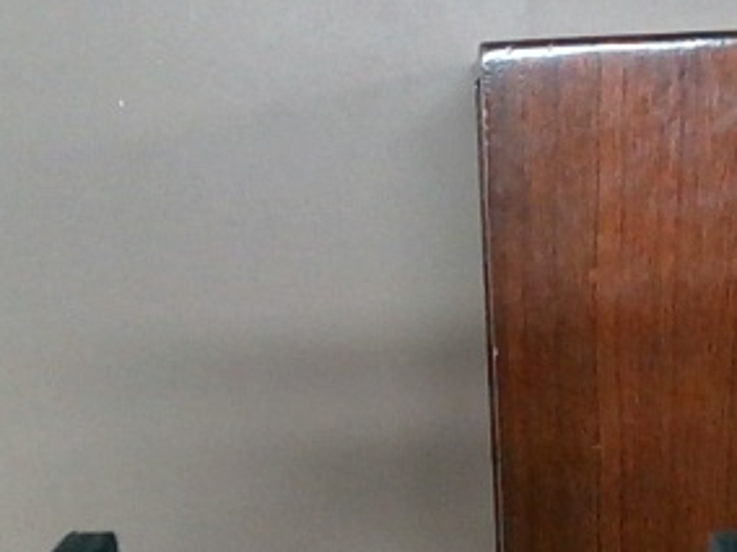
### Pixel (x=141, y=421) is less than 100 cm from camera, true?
yes

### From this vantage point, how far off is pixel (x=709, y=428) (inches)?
14.5 in

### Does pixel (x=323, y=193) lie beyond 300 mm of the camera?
yes

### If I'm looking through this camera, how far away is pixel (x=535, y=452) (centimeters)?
37.5 cm

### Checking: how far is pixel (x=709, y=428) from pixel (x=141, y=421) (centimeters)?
35.5 cm

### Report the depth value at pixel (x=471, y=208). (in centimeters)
57.1 cm

